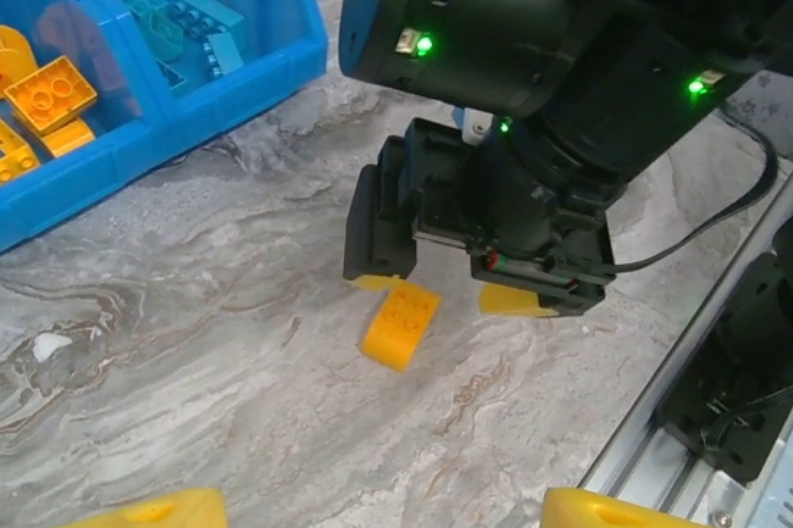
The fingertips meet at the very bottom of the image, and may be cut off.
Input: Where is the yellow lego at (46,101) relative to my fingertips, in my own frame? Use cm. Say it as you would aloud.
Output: twenty-three centimetres left, three centimetres up and thirty-four centimetres forward
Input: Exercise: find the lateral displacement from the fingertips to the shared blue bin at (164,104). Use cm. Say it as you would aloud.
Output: fifteen centimetres left
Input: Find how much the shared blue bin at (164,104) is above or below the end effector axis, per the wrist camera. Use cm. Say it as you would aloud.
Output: three centimetres up
